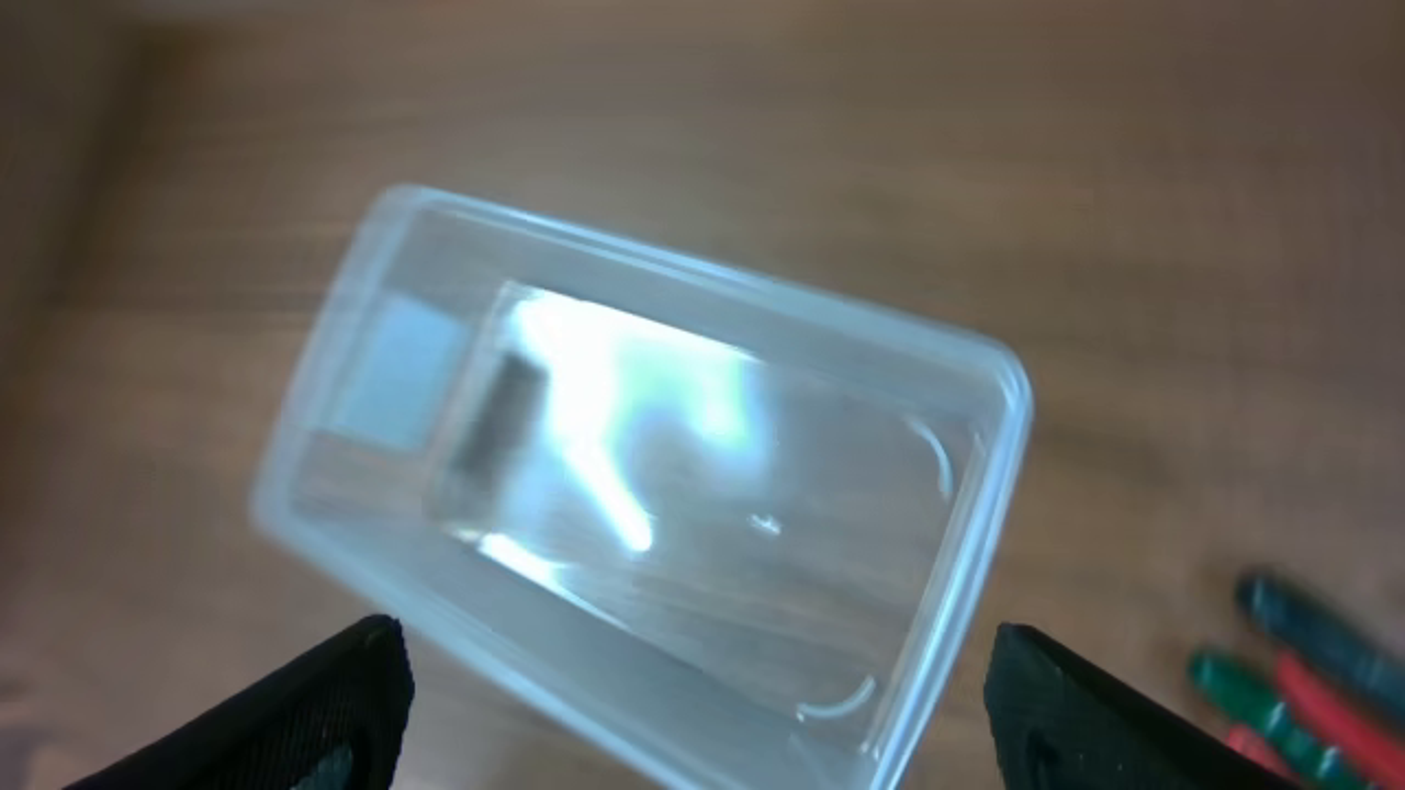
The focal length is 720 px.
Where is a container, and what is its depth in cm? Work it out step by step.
Location: (646, 461)
Edge pixels: (568, 724), (697, 259)
Size in pixels = sqrt((697 - 568)^2 + (724 - 259)^2) = 483 px
True size ≈ 25.8 cm
Distance = focal length * true size / size in pixels = 720 * 25.8 / 483 = 38.5 cm
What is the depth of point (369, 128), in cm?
52.1
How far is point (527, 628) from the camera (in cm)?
38.7
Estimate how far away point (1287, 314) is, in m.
0.300
